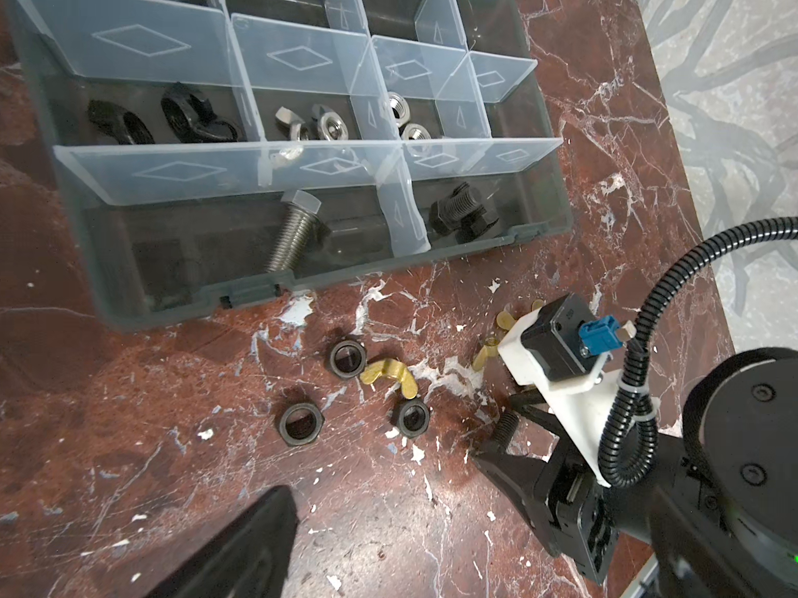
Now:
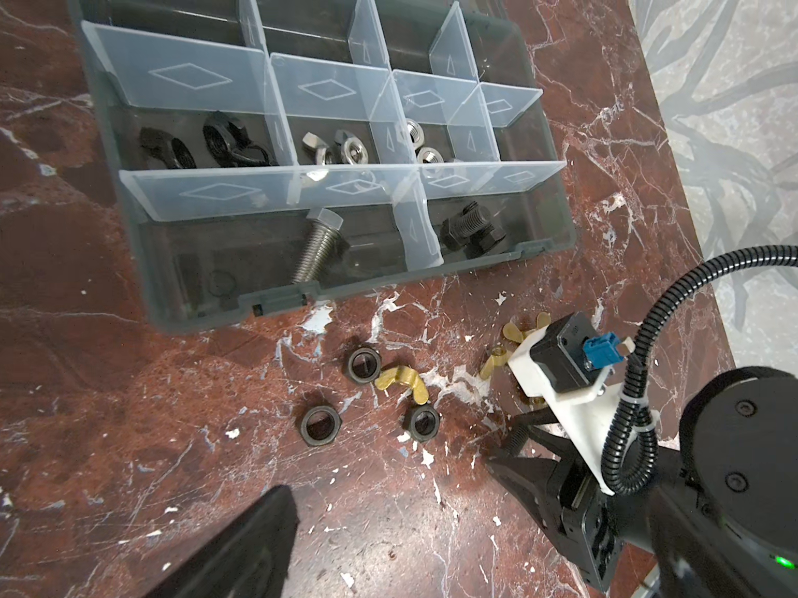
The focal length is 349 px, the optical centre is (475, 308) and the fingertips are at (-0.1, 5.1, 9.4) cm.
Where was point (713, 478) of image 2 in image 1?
[726, 470]
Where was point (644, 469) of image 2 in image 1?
[643, 459]
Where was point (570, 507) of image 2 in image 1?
[565, 501]
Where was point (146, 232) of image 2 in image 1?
[97, 218]
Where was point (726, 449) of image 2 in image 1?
[741, 437]
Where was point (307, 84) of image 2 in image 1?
[277, 51]
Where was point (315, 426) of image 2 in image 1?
[296, 424]
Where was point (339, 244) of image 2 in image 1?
[319, 229]
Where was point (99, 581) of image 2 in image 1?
[60, 595]
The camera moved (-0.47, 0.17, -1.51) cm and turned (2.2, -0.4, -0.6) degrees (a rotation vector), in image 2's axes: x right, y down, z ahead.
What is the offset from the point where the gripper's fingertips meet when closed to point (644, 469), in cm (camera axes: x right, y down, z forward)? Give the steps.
Same point in image 1: (643, 459)
Lens distortion: small
With the camera's turn undone = (643, 459) rotated by (-2.2, 0.4, 0.6) degrees = (647, 478)
Parallax in y = 478 − 469 = 9 px, too small to triangulate
Estimated depth ≈ 19.2 cm
Right of the camera ≈ 9.3 cm
Down from the camera ≈ 8.3 cm
Offset = (right, down, depth) − fingertips = (9.3, 8.3, 19.2) − (-0.1, 5.1, 9.4) = (9.4, 3.2, 9.8) cm
Would closing now pinch that exact spot? no
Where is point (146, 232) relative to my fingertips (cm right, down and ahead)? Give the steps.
Same point in image 1: (97, 218)
Lens distortion: small
With the camera's turn undone = (97, 218) rotated by (-2.2, 0.4, 0.6) degrees = (107, 229)
Parallax in x = 107 − 146 = -39 px
Pixels from centre = 107 − 475 = -368 px
Depth = (focal length × move right − pixels from centre × move ahead) / parallax = (349 × (-0.47) − (-368) × (-1.51)) / (-39) = (-164.03 − 555.68) / (-39) = -719.71 / (-39) = 18.5 cm
Right of the camera ≈ -17.5 cm
Down from the camera ≈ -3.8 cm
Offset = (right, down, depth) − fingertips = (-17.5, -3.8, 18.5) − (-0.1, 5.1, 9.4) = (-17.4, -8.9, 9.1) cm
Would closing now pinch that exact spot? no
